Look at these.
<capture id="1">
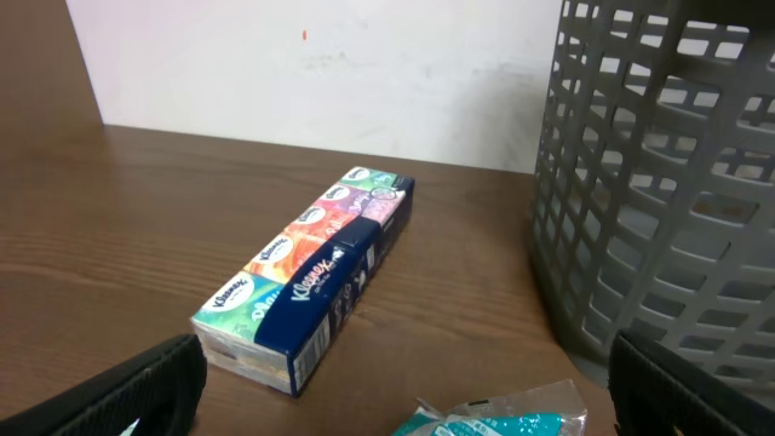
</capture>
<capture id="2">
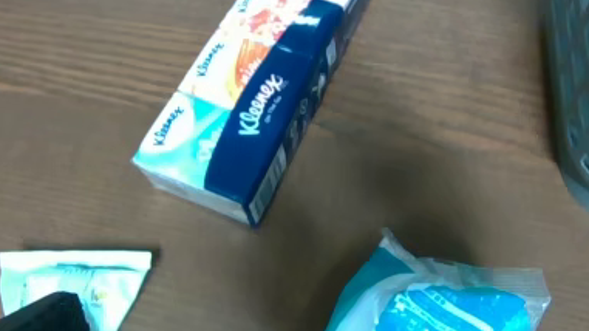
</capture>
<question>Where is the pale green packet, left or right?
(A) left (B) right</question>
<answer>(A) left</answer>
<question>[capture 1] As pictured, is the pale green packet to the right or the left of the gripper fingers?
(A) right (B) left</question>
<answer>(A) right</answer>
